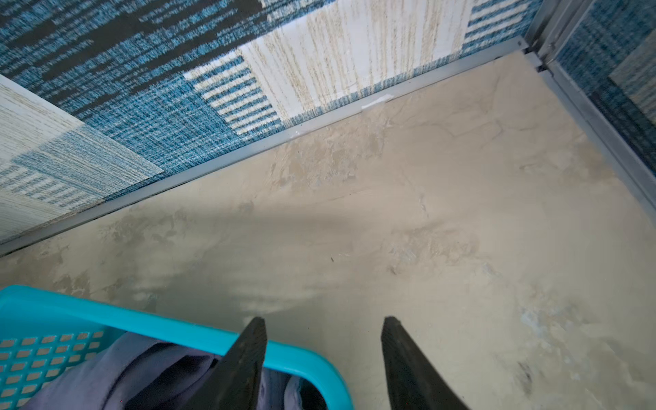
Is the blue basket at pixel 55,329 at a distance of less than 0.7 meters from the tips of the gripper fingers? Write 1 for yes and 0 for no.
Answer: 1
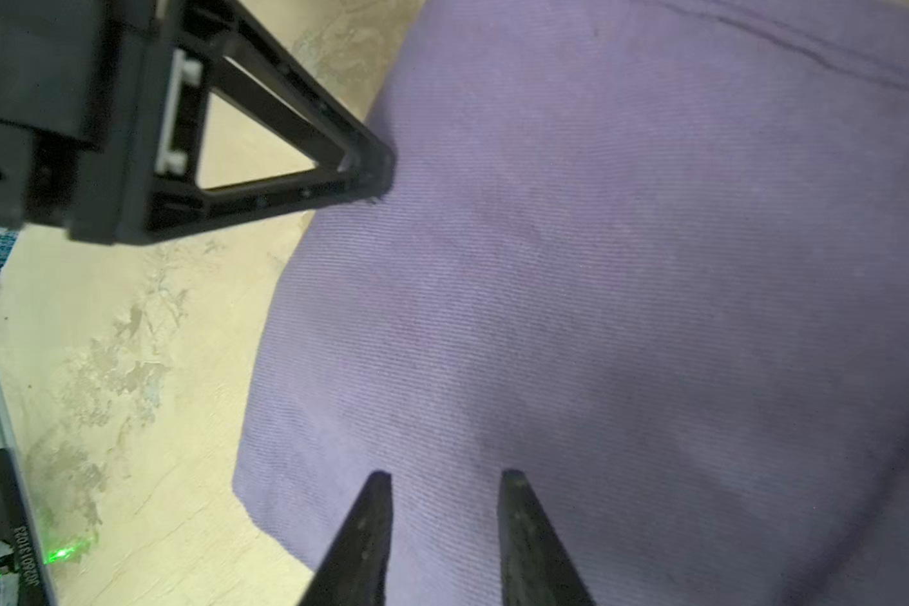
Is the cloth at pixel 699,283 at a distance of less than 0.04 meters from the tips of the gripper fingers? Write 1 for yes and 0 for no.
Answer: 0
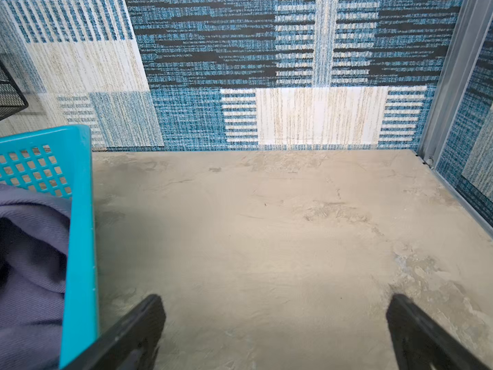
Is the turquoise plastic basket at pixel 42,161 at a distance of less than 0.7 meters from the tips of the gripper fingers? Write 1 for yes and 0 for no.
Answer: 1
